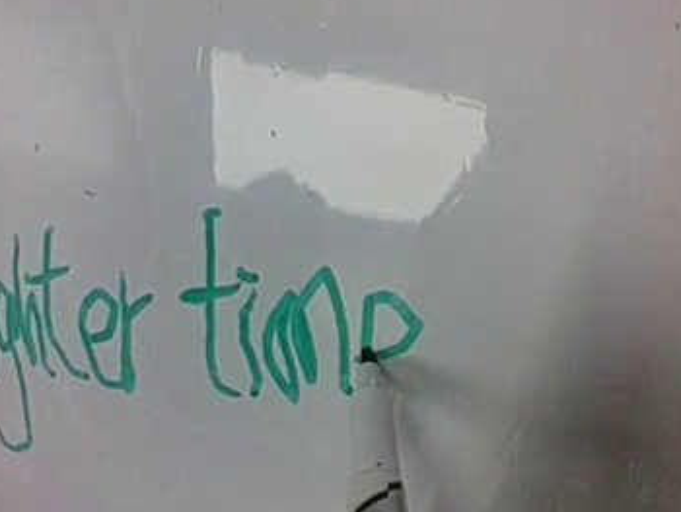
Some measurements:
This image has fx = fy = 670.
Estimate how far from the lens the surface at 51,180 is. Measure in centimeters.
14.6 centimeters
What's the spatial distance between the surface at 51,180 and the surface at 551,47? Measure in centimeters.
11.1 centimeters
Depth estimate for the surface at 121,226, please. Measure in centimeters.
14.3 centimeters
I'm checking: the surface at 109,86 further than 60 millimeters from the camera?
yep
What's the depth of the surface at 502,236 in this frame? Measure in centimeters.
11.8 centimeters
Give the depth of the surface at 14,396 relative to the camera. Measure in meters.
0.169 meters
